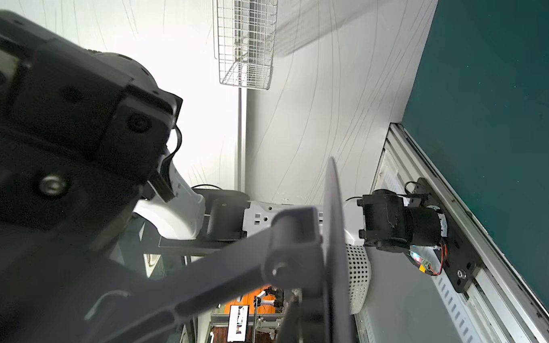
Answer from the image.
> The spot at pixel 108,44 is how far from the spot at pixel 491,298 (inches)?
approx. 30.7 in
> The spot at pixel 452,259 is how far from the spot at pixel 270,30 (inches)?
approx. 20.3 in
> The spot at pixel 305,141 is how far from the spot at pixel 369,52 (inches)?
approx. 10.0 in
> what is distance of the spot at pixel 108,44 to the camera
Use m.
approx. 0.591 m
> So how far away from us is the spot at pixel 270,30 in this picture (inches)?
approx. 21.7 in
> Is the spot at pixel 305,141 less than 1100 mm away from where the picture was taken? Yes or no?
yes
